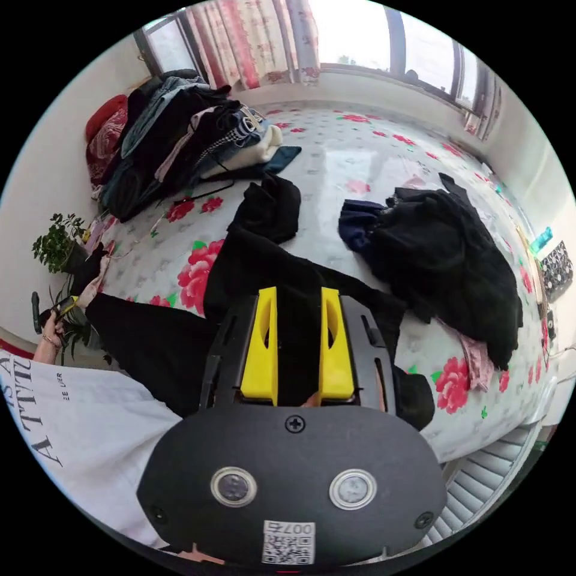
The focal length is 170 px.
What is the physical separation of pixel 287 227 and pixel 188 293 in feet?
1.01

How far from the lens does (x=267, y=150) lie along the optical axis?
0.48m

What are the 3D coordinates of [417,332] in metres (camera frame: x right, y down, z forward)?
(0.283, 0.087, 0.298)

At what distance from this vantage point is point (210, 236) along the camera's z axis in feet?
1.50

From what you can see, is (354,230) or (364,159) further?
(364,159)

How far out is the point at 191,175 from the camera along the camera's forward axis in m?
0.50

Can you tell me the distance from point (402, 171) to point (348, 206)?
400 mm

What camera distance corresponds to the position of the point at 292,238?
41.3 cm

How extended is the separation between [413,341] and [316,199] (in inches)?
17.96

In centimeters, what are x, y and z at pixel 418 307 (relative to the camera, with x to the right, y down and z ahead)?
(25.9, 3.0, 27.6)

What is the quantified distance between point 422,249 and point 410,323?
15.8 cm

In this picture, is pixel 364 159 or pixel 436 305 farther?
pixel 364 159

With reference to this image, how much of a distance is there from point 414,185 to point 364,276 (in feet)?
1.54

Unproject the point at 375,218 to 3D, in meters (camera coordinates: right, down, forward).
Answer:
(0.214, -0.185, 0.361)

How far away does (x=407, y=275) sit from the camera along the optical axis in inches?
11.26

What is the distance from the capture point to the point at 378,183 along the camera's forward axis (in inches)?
17.97

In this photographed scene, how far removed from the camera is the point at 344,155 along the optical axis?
0.53m

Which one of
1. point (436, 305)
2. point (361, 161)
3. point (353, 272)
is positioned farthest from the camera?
point (361, 161)

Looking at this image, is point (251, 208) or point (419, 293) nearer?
point (419, 293)

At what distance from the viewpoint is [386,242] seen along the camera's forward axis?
0.29 m

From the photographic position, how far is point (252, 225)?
0.39m

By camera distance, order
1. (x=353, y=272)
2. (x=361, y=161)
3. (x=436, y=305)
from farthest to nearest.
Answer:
1. (x=361, y=161)
2. (x=353, y=272)
3. (x=436, y=305)

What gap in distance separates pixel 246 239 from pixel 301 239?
13.8cm
